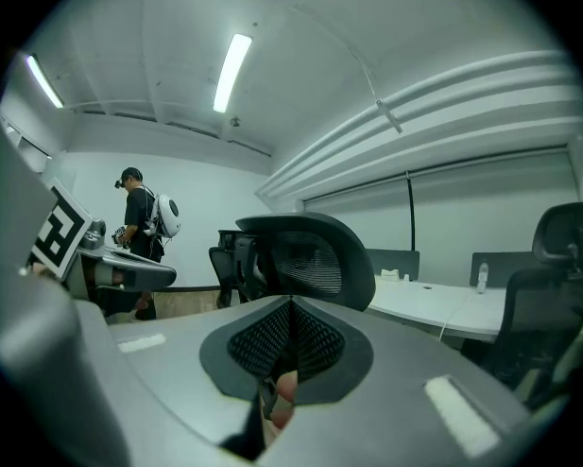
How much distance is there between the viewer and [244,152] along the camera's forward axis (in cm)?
280.7

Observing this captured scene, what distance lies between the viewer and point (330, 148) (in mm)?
1336

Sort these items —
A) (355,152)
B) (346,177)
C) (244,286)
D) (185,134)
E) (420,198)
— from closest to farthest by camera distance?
(244,286), (420,198), (355,152), (346,177), (185,134)

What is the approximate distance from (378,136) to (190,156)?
3.02 meters

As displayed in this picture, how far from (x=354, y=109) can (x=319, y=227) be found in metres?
2.06

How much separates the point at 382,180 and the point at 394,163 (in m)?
0.27

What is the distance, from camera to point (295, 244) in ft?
0.79

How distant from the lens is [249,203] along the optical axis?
2828 mm

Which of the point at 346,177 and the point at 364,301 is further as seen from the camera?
the point at 346,177

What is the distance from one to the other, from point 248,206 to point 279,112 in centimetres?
184.1

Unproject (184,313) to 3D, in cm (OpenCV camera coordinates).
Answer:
(-142.5, 107.5, 152.1)

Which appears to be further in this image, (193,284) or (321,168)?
(193,284)

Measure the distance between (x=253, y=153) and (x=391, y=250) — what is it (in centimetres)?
320.6

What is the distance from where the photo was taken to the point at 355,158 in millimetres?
1360

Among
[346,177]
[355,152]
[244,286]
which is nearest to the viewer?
[244,286]

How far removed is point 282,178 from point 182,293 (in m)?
2.63

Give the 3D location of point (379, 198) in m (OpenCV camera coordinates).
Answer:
(0.985, -0.383, 1.425)

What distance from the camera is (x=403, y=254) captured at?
97.1 cm

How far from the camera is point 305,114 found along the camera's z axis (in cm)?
200.4

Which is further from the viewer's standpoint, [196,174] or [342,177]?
[196,174]

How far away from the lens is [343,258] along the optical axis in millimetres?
203

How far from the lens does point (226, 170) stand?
8.462ft

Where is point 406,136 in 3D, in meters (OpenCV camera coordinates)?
(0.993, -0.830, 0.875)
